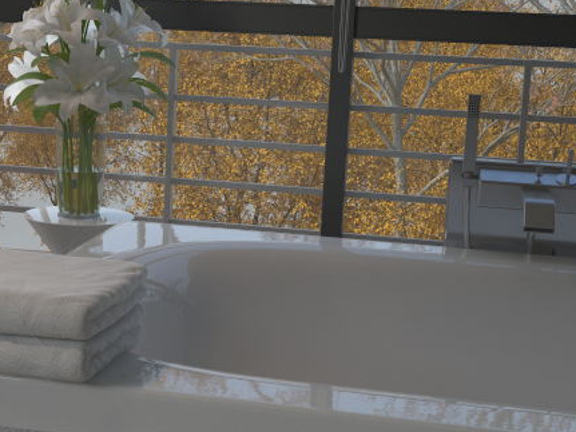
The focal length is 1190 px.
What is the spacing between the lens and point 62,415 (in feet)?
5.77

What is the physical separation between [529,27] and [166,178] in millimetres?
4145

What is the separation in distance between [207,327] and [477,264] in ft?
2.13

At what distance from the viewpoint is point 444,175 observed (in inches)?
1389

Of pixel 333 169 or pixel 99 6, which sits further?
pixel 333 169

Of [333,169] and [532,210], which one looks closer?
[532,210]

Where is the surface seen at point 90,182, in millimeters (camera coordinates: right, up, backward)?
(-535, 90, -3171)

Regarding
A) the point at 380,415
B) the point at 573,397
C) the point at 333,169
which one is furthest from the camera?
the point at 333,169

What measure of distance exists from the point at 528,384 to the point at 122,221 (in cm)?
108

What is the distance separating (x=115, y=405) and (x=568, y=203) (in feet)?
4.96

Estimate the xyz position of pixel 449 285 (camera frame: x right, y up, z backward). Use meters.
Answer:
(0.37, -0.16, -2.80)

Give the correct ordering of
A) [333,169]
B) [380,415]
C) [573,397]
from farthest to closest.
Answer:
1. [333,169]
2. [573,397]
3. [380,415]

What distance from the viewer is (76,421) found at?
176 centimetres

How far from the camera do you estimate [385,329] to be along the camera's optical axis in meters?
2.79

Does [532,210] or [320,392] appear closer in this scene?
[320,392]

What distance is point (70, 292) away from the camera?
1.76 m

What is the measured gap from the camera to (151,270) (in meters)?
2.64

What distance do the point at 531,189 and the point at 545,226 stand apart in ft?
0.69

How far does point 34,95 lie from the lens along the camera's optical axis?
2998 mm

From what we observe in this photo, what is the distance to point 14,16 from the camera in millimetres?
3638

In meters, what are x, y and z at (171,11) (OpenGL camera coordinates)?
(-0.35, 0.62, -3.57)

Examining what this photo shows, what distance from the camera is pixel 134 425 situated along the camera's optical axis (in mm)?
1744

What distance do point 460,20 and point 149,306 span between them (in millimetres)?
1415
